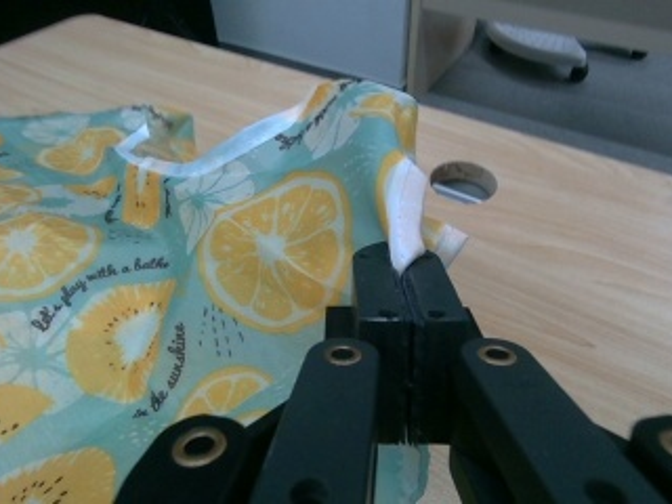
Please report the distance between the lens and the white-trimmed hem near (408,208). Around 110 mm
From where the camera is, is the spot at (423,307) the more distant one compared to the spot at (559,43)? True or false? False
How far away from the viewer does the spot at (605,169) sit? Around 341 mm
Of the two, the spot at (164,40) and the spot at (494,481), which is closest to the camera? The spot at (494,481)
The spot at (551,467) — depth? Around 48 mm
